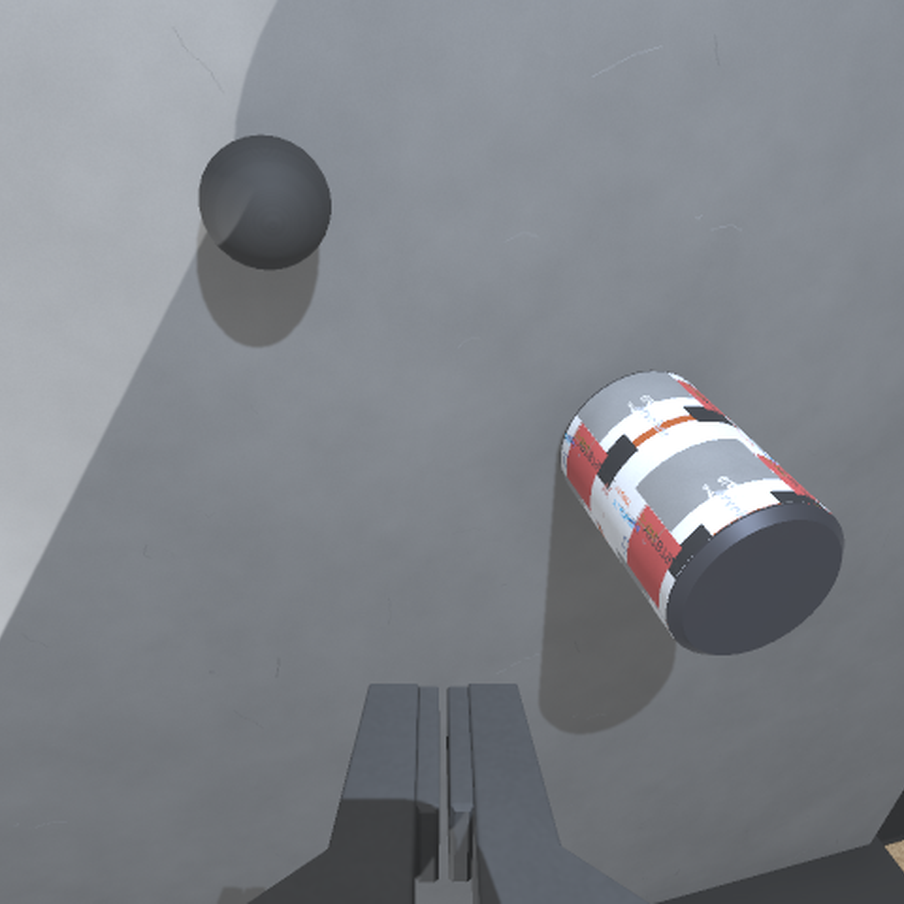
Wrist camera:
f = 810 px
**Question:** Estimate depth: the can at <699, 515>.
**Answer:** 11.5 inches.

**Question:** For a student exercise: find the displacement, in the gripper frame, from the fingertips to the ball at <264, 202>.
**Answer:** Left by 2.0 inches, up by 1.2 inches and forward by 7.2 inches.

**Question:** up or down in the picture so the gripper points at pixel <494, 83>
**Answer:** Up.

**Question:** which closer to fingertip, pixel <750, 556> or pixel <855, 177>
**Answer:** Pixel <750, 556>.

